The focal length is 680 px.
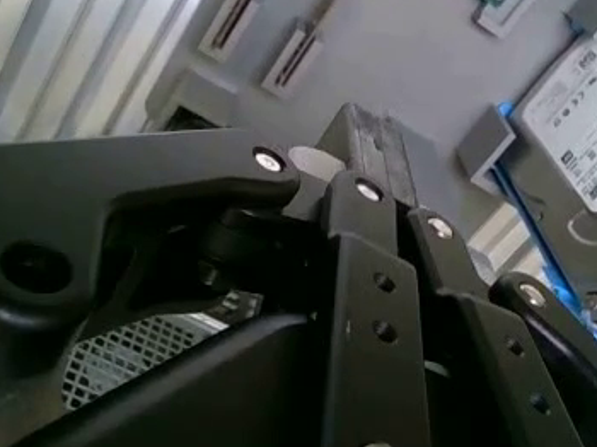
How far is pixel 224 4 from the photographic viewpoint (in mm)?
315

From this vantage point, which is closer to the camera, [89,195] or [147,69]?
[89,195]

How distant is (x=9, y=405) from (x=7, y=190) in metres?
0.023

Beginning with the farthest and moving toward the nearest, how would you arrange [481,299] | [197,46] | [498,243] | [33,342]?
[498,243] → [197,46] → [481,299] → [33,342]

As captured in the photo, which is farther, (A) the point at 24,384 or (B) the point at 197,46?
(B) the point at 197,46

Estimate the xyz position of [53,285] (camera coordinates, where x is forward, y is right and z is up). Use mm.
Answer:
(72, -25, -6)

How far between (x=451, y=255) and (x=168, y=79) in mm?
273

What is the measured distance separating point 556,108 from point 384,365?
0.918 feet

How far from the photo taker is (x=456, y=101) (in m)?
0.360

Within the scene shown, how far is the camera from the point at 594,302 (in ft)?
0.842

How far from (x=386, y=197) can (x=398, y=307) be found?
35 mm

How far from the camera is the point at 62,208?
0.254 ft

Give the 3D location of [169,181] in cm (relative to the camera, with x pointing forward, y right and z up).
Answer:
(9.2, -1.7, 0.6)

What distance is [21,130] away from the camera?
1.249ft

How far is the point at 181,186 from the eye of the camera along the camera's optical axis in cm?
9.3

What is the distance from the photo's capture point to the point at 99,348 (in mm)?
320

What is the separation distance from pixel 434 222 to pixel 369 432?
63mm

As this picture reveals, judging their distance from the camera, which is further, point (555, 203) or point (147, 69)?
point (147, 69)

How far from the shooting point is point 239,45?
13.58 inches

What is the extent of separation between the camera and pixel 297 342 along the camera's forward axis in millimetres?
88

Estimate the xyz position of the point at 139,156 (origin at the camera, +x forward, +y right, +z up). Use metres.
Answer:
(0.094, -0.022, 0.009)

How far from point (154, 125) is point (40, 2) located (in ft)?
0.280

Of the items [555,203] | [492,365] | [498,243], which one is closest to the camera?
[492,365]
